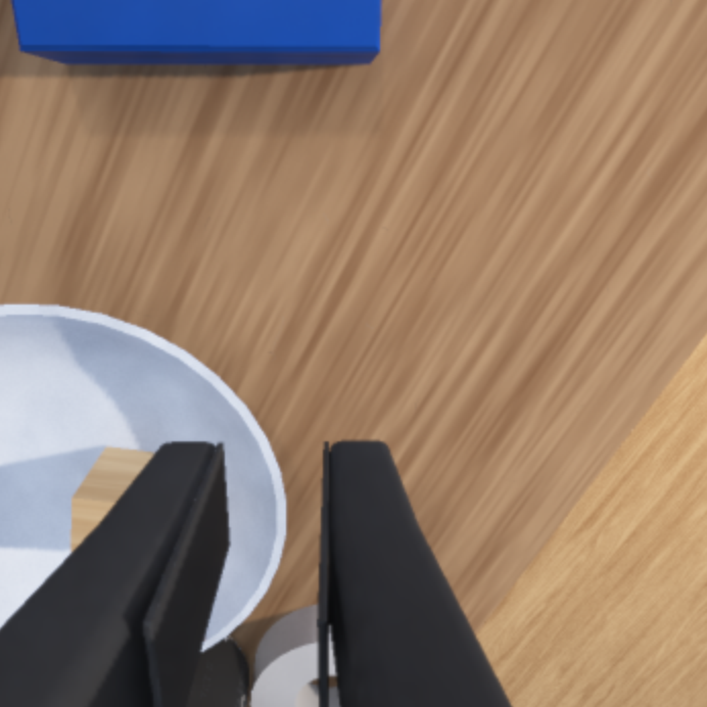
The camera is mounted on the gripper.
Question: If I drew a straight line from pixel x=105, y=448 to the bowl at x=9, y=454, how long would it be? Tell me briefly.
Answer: Straight line: 3.7 centimetres.

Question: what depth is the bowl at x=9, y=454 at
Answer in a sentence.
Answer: I'd say 20.4 centimetres.

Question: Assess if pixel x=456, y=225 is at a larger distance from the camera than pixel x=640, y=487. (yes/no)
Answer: no

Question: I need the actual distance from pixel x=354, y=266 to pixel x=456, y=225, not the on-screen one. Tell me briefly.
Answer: Just about 3.8 centimetres.

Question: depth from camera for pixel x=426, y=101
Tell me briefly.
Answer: 17.1 centimetres, roughly.

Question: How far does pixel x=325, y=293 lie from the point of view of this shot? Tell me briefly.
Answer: 19.3 centimetres, roughly.

